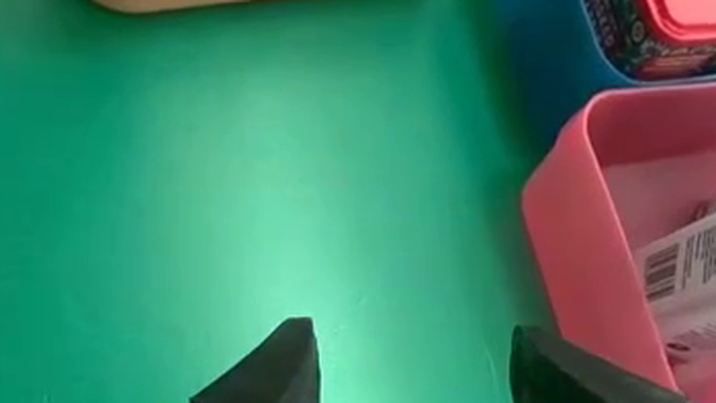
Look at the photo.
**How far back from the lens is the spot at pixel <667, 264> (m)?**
0.273m

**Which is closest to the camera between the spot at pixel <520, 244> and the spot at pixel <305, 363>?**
the spot at pixel <305, 363>

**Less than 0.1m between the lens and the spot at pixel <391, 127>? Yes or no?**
no

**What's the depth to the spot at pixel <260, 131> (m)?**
0.297m

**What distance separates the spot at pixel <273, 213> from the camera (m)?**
0.285m

